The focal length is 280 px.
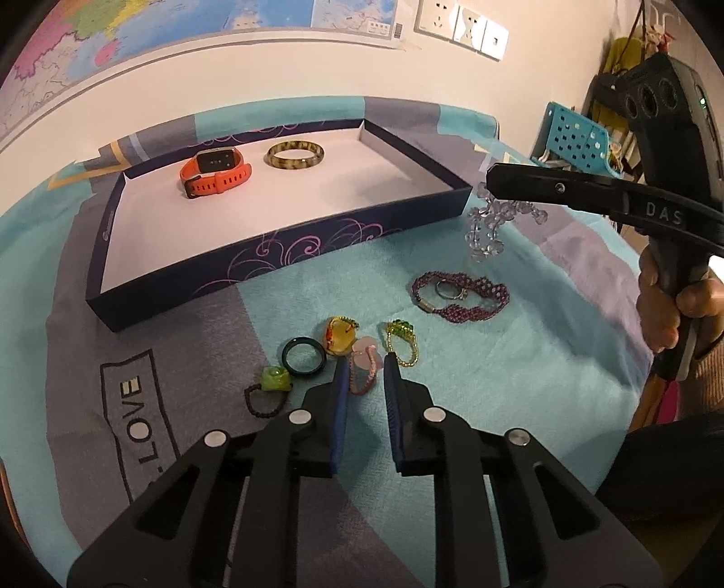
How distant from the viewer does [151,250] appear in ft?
0.525

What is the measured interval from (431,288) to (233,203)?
17.1 cm

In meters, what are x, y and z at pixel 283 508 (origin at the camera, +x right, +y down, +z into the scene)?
(-0.018, 0.047, 0.045)

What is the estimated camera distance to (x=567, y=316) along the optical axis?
181mm

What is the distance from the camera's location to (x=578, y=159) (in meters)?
0.587

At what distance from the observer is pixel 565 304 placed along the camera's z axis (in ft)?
0.622

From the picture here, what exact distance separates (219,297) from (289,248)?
0.170ft

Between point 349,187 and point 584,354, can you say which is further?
point 349,187

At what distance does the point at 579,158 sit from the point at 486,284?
79.7cm

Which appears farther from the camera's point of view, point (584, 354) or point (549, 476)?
point (584, 354)

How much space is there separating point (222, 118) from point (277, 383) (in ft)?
1.111

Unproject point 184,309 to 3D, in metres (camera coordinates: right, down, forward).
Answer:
(-0.106, 0.010, 0.140)

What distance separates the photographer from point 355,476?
102 millimetres

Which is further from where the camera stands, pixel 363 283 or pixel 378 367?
pixel 363 283

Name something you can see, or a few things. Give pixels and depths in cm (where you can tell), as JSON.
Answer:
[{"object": "silver ring", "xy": [448, 290]}, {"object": "dark blue tray", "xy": [281, 253], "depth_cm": 16.0}, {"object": "amber ring", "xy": [340, 337]}, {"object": "green-stone ring", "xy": [276, 380]}, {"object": "green-and-gold ring", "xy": [401, 339]}, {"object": "blue basket", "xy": [575, 140], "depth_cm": 56.7}]

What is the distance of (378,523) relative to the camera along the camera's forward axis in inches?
3.47

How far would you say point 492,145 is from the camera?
0.440m

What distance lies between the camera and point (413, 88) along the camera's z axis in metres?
0.394
